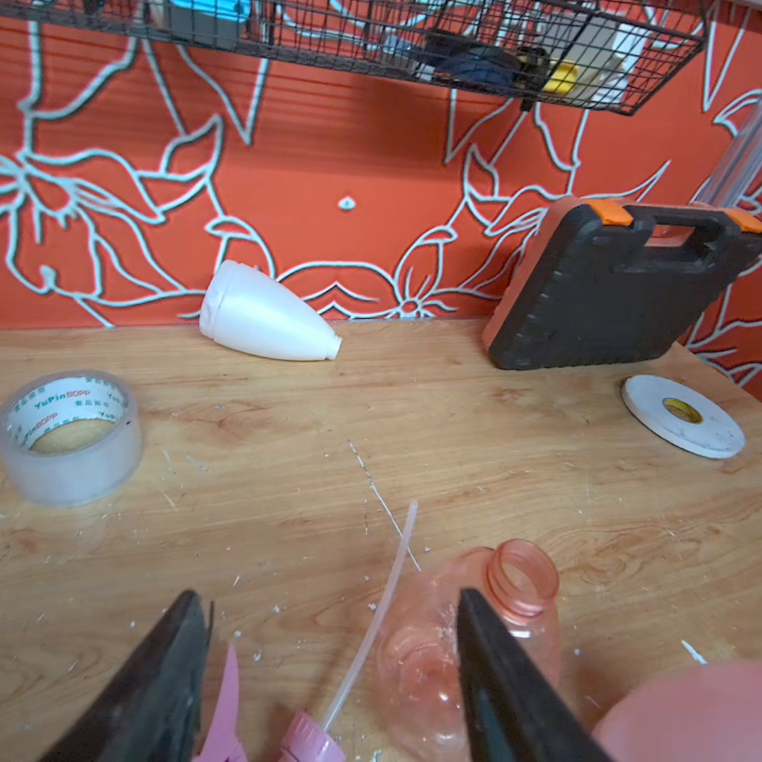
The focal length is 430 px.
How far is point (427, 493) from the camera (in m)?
0.36
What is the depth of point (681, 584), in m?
0.33
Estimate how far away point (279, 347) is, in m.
0.45
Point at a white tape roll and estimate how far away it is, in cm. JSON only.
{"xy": [75, 477], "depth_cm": 29.4}
